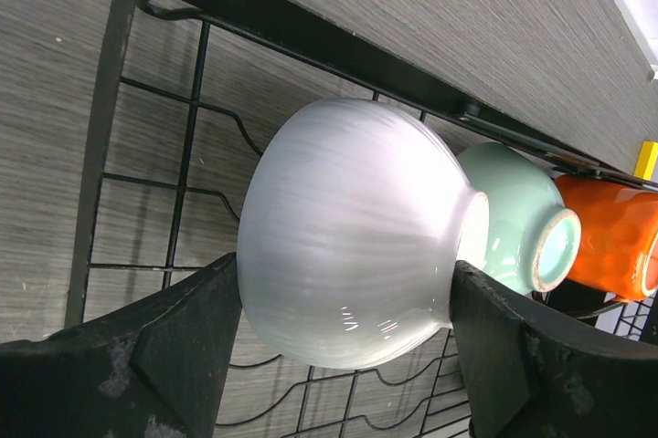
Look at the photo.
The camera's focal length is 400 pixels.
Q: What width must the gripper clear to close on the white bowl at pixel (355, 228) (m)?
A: Roughly 0.076 meters
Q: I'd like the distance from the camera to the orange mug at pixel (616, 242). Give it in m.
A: Roughly 0.283 meters
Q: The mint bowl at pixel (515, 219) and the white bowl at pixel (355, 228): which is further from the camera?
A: The mint bowl
